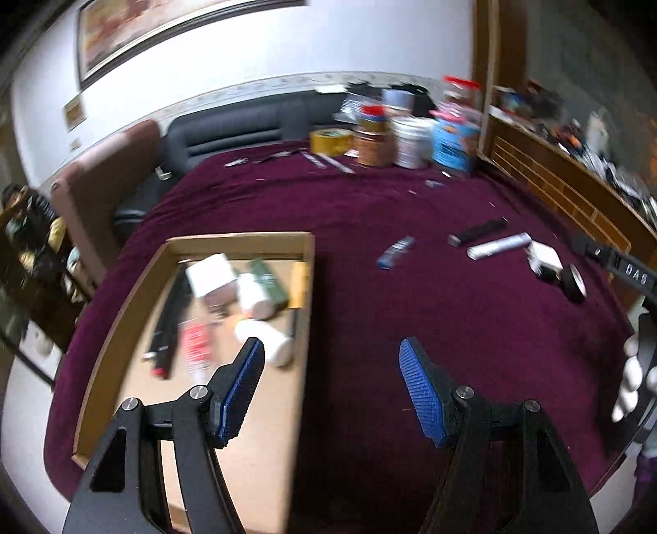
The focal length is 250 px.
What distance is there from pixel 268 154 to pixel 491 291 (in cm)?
58.2

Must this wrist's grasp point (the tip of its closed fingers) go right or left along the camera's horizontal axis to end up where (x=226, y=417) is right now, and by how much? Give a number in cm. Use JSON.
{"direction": "left", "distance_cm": 3.2}

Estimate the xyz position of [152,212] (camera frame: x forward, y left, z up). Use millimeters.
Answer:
(406, 357, 130)

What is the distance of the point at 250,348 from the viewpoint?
0.332 ft

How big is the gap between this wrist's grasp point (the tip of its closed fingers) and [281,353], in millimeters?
74

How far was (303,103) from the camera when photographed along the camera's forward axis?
3.890ft

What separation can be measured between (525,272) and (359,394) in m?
0.281

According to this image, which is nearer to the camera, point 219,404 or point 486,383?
point 219,404

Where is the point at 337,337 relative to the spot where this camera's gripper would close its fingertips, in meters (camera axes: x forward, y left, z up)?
(0.095, -0.008, -0.020)

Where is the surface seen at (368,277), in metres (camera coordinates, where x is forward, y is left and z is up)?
(0.277, -0.043, 0.000)

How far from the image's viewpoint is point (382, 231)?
0.336 m

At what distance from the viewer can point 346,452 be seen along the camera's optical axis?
6.04 inches

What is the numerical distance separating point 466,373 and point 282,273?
0.218m

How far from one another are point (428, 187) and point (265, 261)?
0.334m

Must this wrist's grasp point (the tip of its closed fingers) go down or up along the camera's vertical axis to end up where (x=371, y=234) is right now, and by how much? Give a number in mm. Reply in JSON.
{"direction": "up", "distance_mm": 93}

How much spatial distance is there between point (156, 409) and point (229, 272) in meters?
0.197

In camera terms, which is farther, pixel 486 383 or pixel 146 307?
pixel 146 307

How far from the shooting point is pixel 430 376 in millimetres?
82

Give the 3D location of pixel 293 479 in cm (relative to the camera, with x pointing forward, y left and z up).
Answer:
(13.8, 2.6, -14.6)

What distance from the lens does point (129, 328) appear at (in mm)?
206

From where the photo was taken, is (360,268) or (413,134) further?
(413,134)

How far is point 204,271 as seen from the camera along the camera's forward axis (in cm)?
25.0

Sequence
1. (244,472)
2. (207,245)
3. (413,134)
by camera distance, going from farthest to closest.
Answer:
(413,134)
(207,245)
(244,472)

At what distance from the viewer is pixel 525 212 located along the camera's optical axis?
0.375 m

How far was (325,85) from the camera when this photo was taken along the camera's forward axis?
127.0 cm

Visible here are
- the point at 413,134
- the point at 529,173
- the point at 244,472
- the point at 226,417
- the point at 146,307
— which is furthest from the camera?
the point at 529,173

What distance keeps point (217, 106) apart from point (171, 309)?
165.0cm
